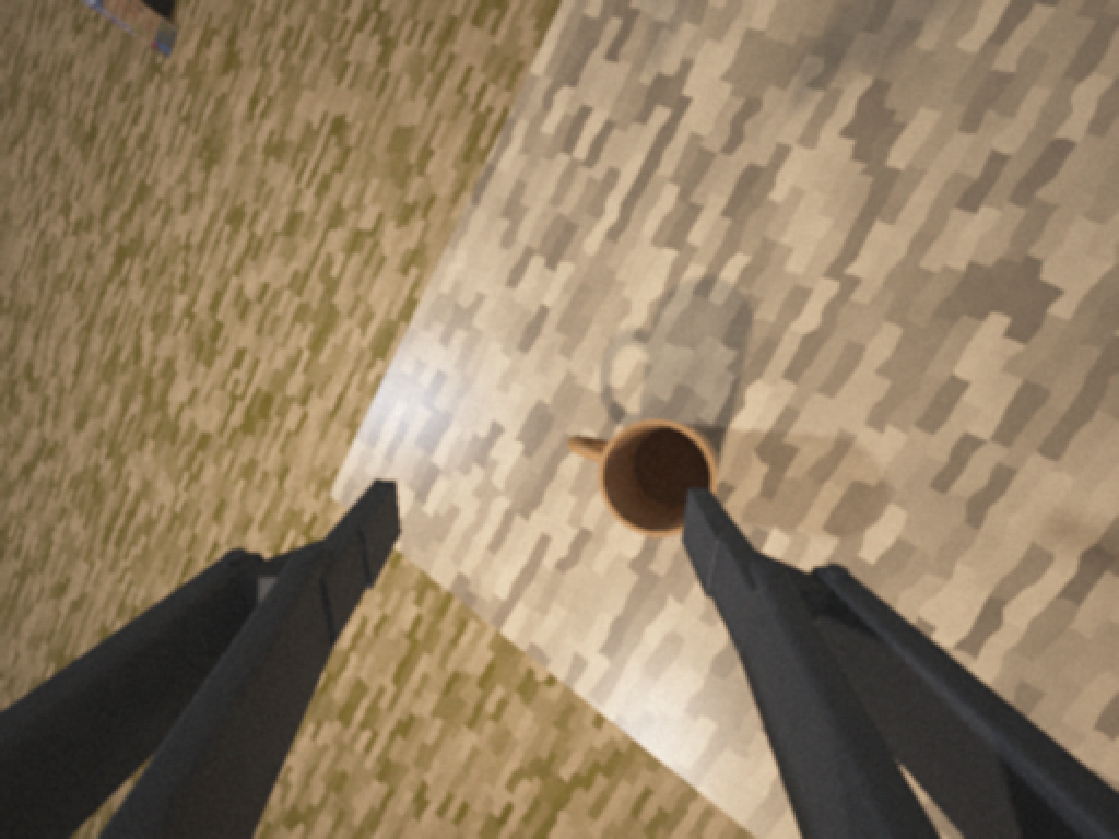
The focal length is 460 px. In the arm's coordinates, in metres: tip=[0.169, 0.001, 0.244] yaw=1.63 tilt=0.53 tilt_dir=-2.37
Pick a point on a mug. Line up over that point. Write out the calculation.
Mug: at (652, 473)
Where the gripper would land: (653, 462)
Offset right in the picture ~ 0.000 m
Offset up in the picture ~ -0.008 m
Picture right, in the arm's axes = (cos(yaw), sin(yaw)) = (cos(1.63), sin(1.63)) = (-0.059, 0.998)
Picture up, in the arm's axes = (-sin(yaw), cos(yaw)) = (-0.998, -0.059)
Move = offset right * picture right + offset up * picture up = 0.000 * (-0.059, 0.998) + (-0.008) * (-0.998, -0.059) = (0.008, 0.000) m
Target = tip + move = (0.169, 0.001) + (0.008, 0.000) = (0.177, 0.001) m
Length of the move = sqrt(0.008**2 + 0.000**2) = 0.008 m
Lined up to begin with (within 0.02 m)? 0.008 < 0.02, so yes
